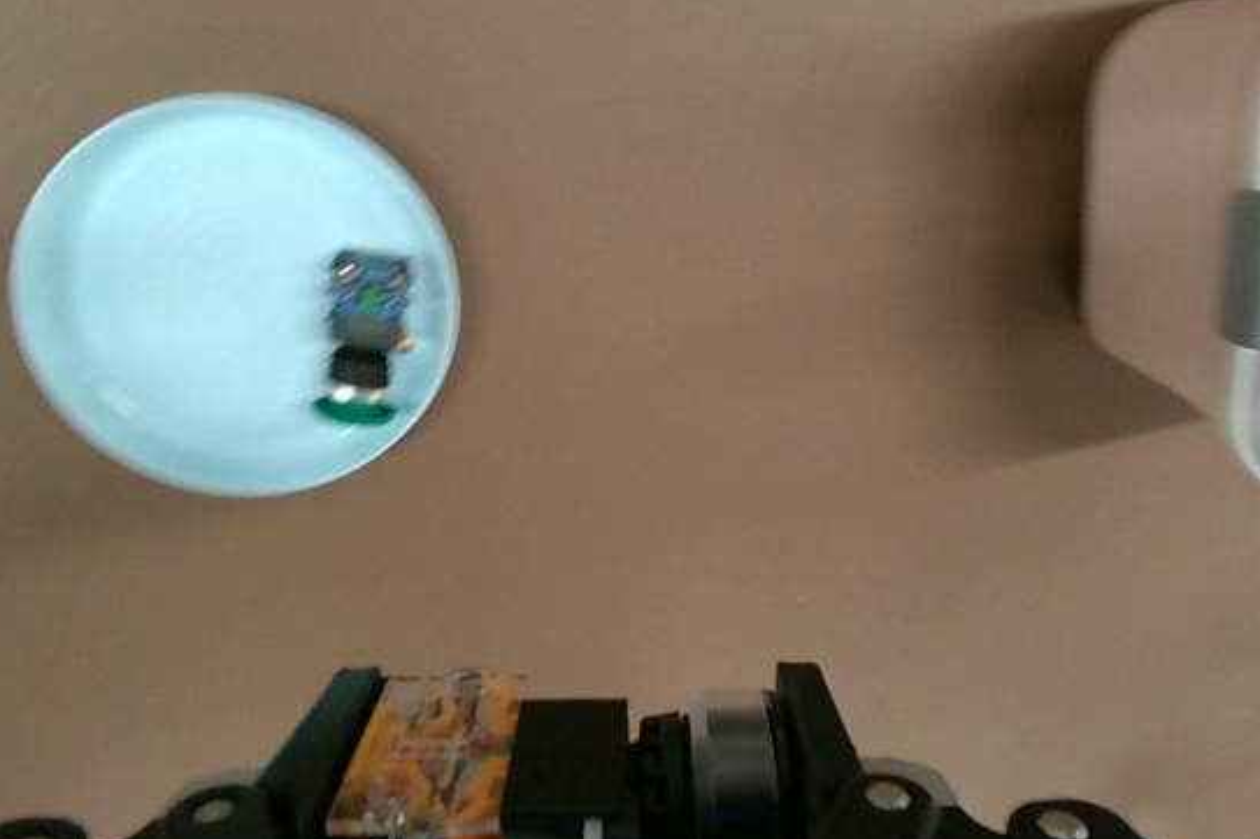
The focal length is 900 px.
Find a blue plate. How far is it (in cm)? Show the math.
Position in the image: (142, 305)
Endpoints: (10, 295), (459, 295)
Span in the image = 459 - 10 = 449 px
Real span ~ 19.2 cm
Depth = focal length * real span / span in the image = 900 * 19.2 / 449 = 38.5 cm
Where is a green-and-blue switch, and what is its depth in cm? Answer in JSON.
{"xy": [363, 333], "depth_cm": 40.6}
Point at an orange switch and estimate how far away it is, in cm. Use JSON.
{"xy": [445, 770], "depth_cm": 12.8}
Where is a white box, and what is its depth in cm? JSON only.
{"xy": [1258, 235], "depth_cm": 35.0}
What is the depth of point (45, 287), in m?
0.396
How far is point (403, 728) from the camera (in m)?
0.137
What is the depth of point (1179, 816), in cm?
69.9
